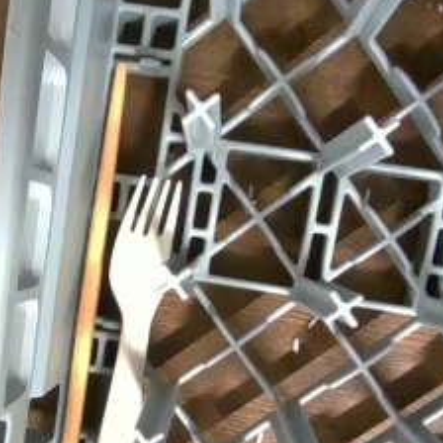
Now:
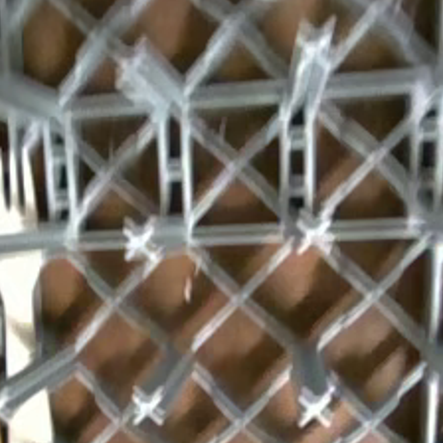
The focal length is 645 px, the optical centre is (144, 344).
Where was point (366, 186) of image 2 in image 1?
out of view
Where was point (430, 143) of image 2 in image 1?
out of view
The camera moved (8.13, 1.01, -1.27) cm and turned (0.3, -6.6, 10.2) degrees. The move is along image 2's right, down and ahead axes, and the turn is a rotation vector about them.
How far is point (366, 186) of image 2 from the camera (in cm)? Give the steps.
In image 1: out of view, so can't triangulate
Depth by eye ~ 26.3 cm
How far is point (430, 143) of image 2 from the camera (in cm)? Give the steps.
In image 1: out of view, so can't triangulate
Depth by eye ~ 25.1 cm
